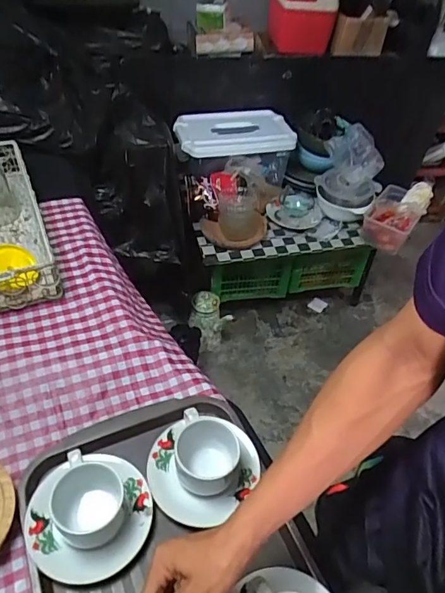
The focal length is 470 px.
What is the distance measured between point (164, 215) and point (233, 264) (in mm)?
265

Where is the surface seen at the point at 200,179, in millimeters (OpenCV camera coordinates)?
(-66, -356, 1428)

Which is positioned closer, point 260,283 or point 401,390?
point 401,390

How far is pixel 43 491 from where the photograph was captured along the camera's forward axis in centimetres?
57.3

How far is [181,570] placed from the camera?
42.7 centimetres

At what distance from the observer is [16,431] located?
2.098 ft

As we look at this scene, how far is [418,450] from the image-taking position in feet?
1.479

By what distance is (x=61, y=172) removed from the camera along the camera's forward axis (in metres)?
1.062

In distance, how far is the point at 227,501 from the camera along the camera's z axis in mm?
598

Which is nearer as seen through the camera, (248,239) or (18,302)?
(18,302)

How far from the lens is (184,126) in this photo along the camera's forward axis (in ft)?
4.919

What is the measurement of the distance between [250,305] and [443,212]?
1.127 m

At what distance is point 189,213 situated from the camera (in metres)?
1.414

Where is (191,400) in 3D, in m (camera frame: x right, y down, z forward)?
(-0.046, 0.153, 0.692)

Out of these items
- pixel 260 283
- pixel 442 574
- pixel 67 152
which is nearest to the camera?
pixel 442 574

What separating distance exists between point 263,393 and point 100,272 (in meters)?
0.856

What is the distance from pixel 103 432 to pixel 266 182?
1121mm

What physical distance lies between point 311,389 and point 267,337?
0.814ft

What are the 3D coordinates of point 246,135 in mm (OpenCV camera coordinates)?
(79, -539, 1575)

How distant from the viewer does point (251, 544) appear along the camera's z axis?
430mm

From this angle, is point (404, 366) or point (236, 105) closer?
point (404, 366)

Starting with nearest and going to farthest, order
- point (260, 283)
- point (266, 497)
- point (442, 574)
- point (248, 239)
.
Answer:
point (442, 574), point (266, 497), point (248, 239), point (260, 283)

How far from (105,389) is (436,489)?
0.459 m
